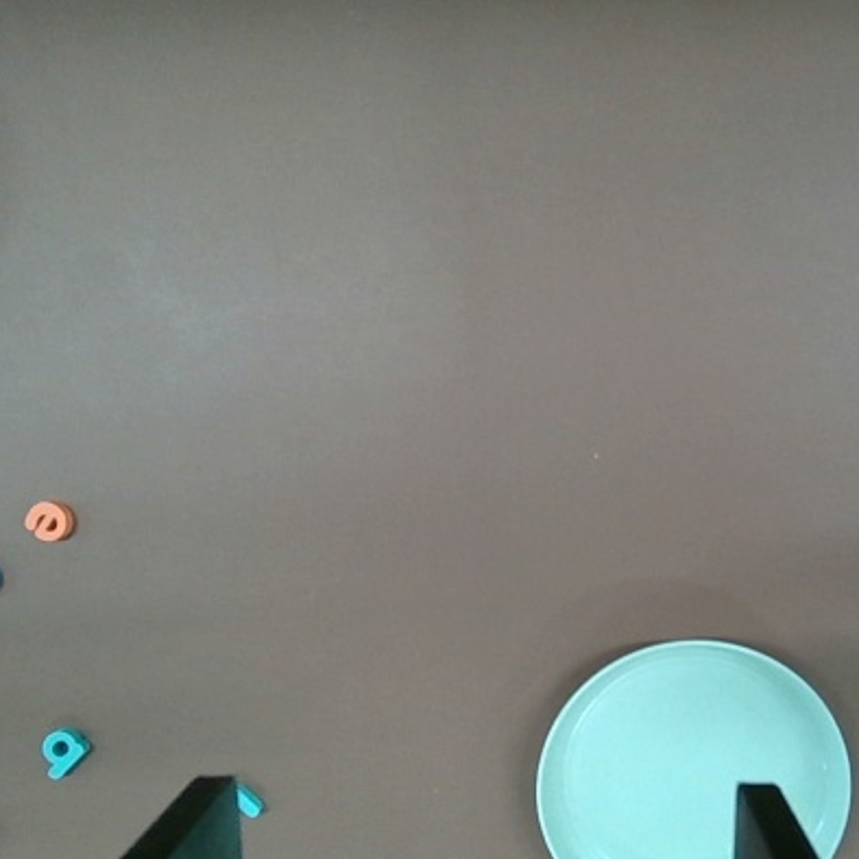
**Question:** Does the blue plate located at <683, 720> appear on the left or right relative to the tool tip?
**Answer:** Pretty sure it's right.

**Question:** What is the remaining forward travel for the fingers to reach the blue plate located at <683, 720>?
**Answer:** Approx. 37.0 cm.

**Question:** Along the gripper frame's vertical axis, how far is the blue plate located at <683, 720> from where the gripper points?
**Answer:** The gripper should go 13.1 cm down.

